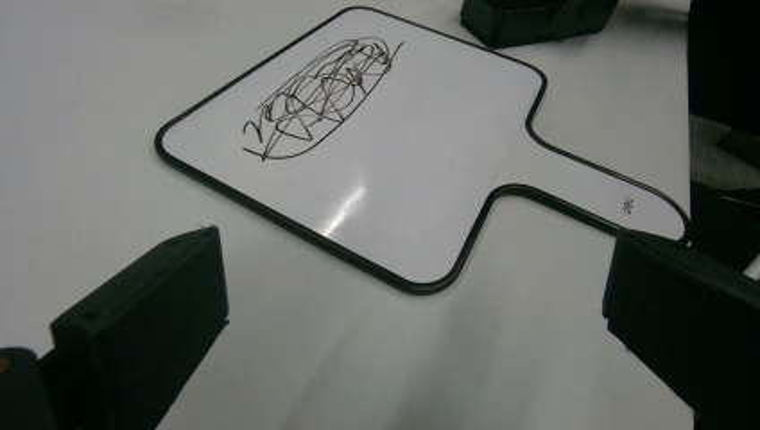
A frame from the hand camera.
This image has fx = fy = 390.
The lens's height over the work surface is 5.7 inches.
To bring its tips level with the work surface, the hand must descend 2.0 inches.
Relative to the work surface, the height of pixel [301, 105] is 0.0 inches.
